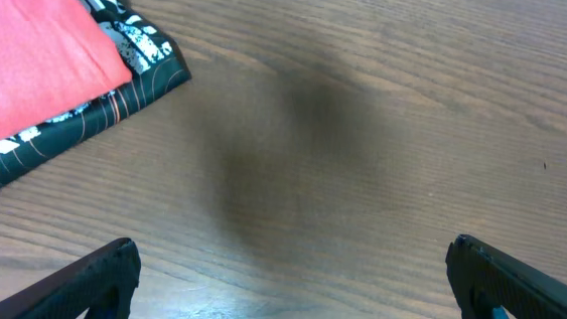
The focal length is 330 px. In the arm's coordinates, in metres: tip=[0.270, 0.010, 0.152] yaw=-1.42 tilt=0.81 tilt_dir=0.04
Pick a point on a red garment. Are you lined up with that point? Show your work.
Red garment: pixel (46, 63)
Spot straight below the gripper: (266, 255)
Error right in the image ≈ -0.149 m
Error up in the image ≈ 0.114 m
Image right, in the arm's axes = (cos(yaw), sin(yaw)) = (cos(-1.42), sin(-1.42)) = (0.150, -0.989)
Image up, in the arm's axes = (-sin(yaw), cos(yaw)) = (0.989, 0.150)
Move = error right * image right + error up * image up = -0.149 * (0.150, -0.989) + 0.114 * (0.989, 0.150) = (0.090, 0.164) m
Goal = tip + move = (0.270, 0.010) + (0.090, 0.164) = (0.360, 0.174) m
Distance to move = sqrt(0.090^2 + 0.164^2) = 0.187 m
Lined up (within 0.02 m)? 0.187 >= 0.02, so no
